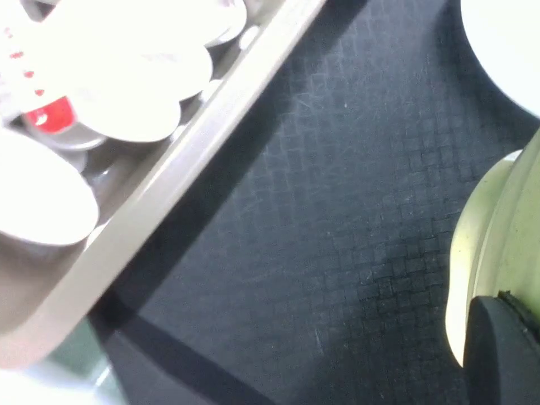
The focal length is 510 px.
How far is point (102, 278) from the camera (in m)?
0.19
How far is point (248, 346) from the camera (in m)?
0.29
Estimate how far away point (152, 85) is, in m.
0.23
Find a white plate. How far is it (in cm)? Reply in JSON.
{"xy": [30, 196], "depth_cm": 22.4}
